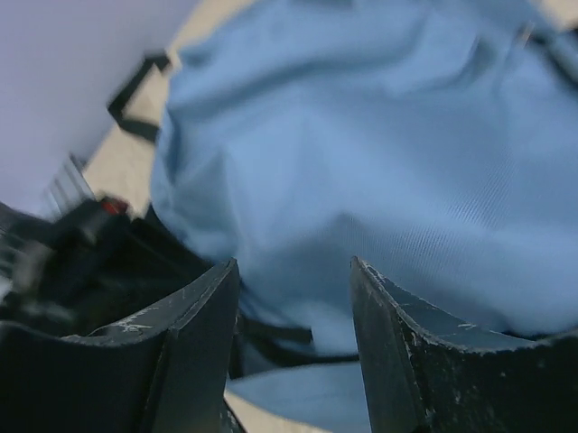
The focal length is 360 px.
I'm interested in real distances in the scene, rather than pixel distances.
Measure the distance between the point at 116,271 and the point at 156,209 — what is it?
0.283 ft

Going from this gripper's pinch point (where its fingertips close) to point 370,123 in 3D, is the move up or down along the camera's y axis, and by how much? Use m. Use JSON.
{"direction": "up", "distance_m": 0.073}

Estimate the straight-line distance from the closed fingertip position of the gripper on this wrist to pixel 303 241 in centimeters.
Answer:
5.6

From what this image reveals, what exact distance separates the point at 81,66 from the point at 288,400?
0.560 meters

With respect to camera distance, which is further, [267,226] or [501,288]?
[267,226]

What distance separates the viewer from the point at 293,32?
0.238 metres

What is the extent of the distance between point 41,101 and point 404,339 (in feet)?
2.075

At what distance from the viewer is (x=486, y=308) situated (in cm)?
18.0

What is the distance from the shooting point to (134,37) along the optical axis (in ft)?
1.783

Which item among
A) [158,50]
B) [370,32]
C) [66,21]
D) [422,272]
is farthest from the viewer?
[158,50]

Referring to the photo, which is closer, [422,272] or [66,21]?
[422,272]

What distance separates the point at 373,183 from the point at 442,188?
0.035m

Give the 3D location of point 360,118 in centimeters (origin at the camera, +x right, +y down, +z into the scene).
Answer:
(3.7, -5.9, 20.1)

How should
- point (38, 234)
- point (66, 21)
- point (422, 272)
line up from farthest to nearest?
point (66, 21)
point (422, 272)
point (38, 234)

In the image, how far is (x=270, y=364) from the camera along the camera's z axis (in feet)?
0.771

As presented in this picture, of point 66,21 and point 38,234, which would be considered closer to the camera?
point 38,234

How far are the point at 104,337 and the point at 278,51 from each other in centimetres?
22.0

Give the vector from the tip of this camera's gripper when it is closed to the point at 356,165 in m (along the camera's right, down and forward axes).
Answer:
(0.034, -0.048, 0.042)

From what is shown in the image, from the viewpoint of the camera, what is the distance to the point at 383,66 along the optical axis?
0.227 m

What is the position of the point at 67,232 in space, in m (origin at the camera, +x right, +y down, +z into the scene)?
(-0.109, 0.005, 0.168)

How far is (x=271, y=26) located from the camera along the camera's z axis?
0.802 feet

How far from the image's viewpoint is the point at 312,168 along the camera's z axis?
0.664 feet

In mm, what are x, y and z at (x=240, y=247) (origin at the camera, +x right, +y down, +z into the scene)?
(-36, 17, 231)

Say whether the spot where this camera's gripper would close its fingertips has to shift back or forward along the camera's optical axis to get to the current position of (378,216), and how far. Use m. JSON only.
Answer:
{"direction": "forward", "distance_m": 0.036}

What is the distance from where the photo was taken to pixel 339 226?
0.639ft

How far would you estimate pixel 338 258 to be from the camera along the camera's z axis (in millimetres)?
203
